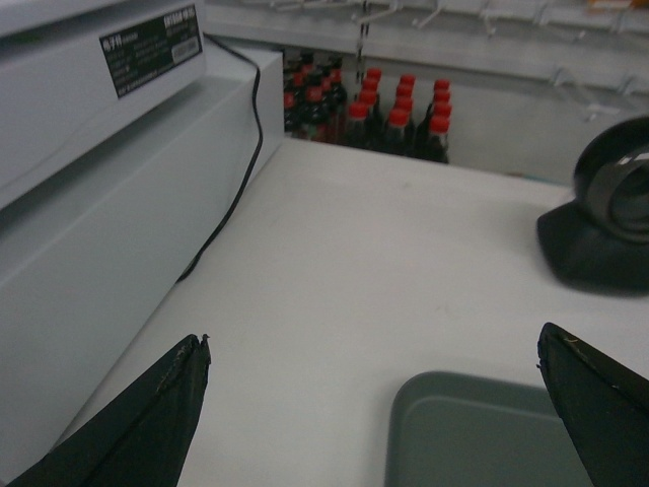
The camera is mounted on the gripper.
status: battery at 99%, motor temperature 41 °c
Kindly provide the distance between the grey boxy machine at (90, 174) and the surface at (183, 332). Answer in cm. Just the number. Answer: 12.5
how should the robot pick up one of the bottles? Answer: grip it gently around the body, keeping it upright
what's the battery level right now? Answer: it's at 99%
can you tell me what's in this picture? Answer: a white work surface with a grey tray, a black rounded device on the right, a white boxy unit with a black cable on the left, and dark red-capped bottles behind, seen between two black gripper fingers.
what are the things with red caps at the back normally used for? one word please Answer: drinking
